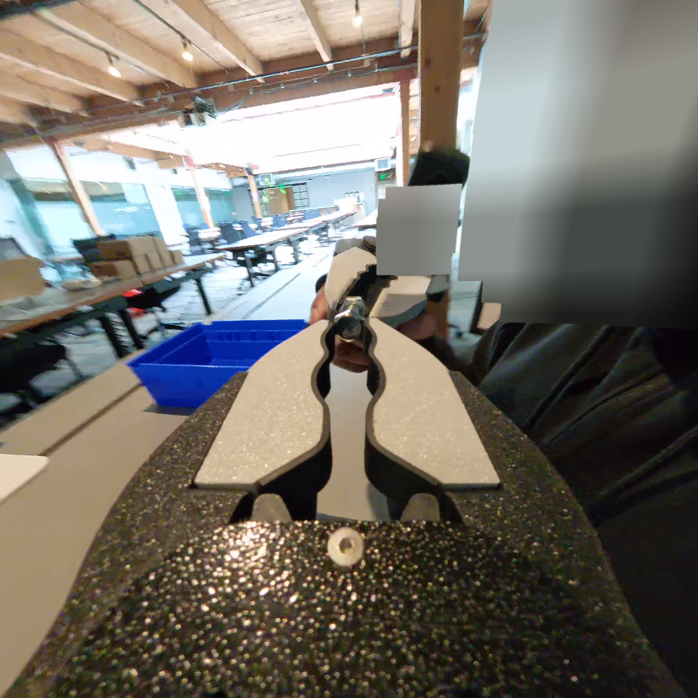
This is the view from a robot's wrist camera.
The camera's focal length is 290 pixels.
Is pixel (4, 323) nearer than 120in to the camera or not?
yes
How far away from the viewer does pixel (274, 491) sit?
64mm
